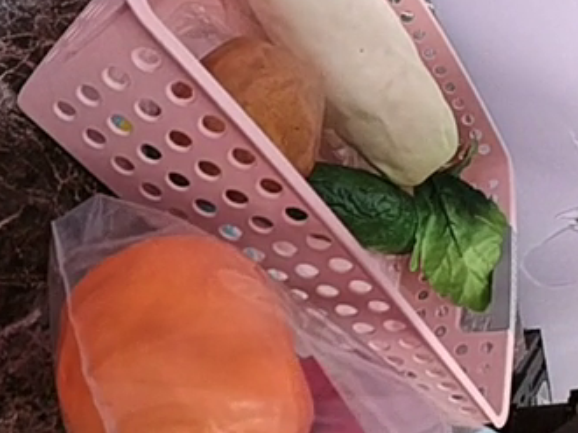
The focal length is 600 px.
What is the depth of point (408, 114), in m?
0.30
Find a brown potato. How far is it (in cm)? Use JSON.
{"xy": [277, 92], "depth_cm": 22.8}
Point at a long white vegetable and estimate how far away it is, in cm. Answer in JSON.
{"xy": [317, 4], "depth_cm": 27.1}
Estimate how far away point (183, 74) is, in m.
0.17
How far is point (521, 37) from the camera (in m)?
0.62
